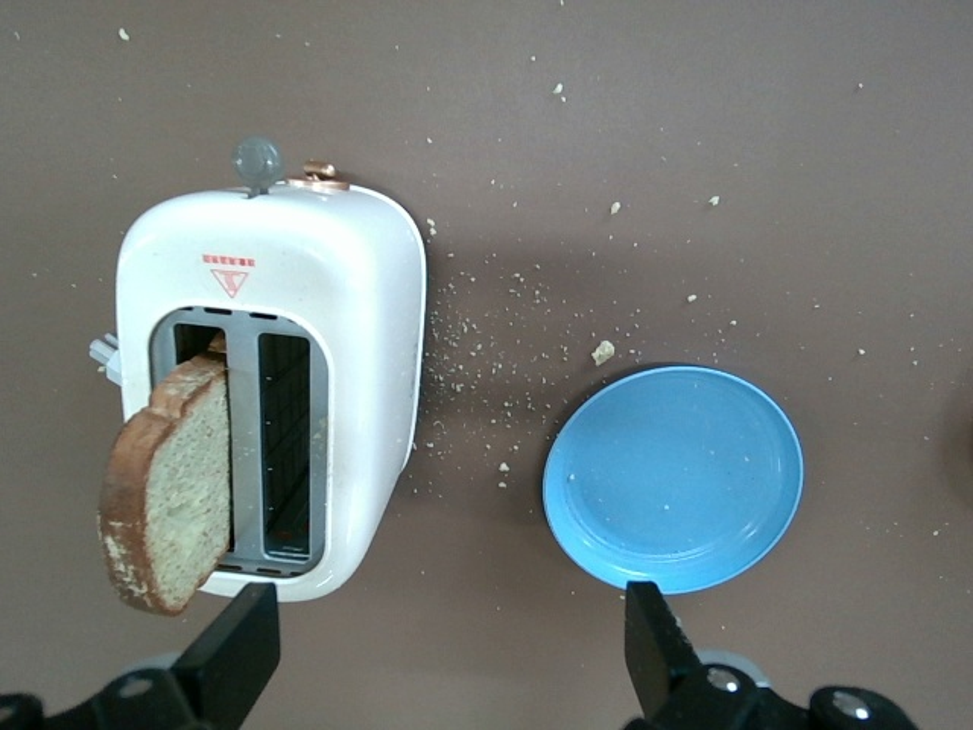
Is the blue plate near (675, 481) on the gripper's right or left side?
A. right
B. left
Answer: A
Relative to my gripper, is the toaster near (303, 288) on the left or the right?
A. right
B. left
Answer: B
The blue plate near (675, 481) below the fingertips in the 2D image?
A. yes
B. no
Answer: B
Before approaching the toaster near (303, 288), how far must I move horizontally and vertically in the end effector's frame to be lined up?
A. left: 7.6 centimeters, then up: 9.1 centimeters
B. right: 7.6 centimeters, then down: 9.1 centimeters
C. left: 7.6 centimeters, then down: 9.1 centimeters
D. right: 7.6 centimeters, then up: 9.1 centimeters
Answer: A
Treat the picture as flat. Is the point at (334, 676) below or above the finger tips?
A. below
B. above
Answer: A
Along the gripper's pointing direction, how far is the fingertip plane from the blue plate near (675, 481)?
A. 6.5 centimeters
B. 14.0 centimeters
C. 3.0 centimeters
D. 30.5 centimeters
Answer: D
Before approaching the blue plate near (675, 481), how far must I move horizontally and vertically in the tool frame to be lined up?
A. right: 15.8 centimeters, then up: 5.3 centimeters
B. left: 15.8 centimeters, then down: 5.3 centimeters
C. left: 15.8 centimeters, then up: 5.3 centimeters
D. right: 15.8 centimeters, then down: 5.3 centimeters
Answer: D
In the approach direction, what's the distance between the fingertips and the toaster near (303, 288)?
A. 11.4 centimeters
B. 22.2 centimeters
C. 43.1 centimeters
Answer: A
